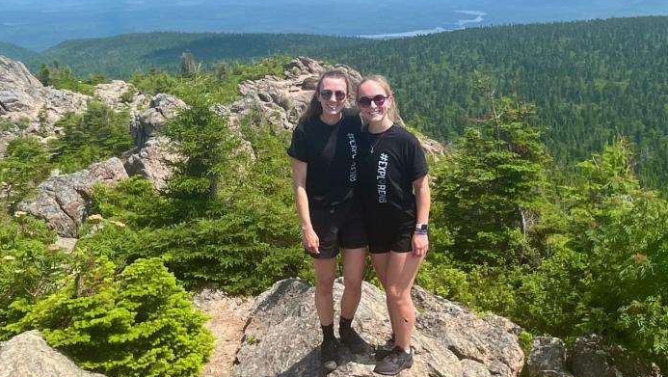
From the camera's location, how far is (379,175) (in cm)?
456

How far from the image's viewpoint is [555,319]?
940 centimetres

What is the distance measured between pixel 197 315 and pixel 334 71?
12.8ft

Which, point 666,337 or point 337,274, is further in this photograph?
point 337,274

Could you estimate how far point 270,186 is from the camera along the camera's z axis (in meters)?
15.2

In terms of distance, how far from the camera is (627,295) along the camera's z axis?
7.75 m

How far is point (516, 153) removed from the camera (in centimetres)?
1535

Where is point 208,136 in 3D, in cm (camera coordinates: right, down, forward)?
(-297, -125, 1294)

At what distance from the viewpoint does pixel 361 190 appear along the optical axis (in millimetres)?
4681

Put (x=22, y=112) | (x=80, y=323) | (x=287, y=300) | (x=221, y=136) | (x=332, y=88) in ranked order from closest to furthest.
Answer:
(x=332, y=88) → (x=80, y=323) → (x=287, y=300) → (x=221, y=136) → (x=22, y=112)

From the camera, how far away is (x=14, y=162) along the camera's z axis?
3599 centimetres

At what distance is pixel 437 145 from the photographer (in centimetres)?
5856

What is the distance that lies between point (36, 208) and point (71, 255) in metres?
13.7

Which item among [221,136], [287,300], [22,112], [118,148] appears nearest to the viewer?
[287,300]

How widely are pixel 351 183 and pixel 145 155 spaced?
69.5ft

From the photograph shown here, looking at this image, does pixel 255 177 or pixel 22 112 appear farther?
pixel 22 112

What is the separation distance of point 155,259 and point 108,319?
89cm

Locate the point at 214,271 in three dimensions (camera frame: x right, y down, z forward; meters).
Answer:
(-2.17, 1.51, 10.02)

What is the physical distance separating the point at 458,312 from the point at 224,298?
4.19 metres

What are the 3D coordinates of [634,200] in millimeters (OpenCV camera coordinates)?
(4782, 185, 8323)

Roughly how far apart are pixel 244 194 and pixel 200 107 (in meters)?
2.42

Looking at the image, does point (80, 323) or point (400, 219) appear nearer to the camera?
point (400, 219)

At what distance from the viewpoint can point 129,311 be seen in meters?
6.30
